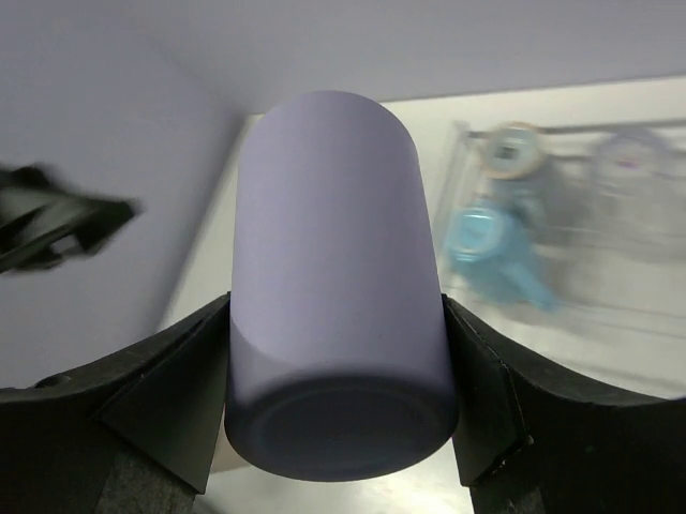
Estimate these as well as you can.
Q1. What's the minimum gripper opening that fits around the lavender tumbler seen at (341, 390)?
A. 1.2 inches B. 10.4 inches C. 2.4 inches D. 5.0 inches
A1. C.

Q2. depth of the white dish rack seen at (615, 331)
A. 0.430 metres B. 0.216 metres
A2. A.

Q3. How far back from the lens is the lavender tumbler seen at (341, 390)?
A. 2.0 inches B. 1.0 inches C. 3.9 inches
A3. C.

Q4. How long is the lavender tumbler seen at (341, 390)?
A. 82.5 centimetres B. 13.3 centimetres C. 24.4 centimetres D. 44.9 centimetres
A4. B.

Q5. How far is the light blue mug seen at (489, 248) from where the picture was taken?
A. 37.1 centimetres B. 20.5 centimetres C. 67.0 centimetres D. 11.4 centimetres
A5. A.

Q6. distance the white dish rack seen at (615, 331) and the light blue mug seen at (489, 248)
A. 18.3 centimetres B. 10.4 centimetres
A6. A.

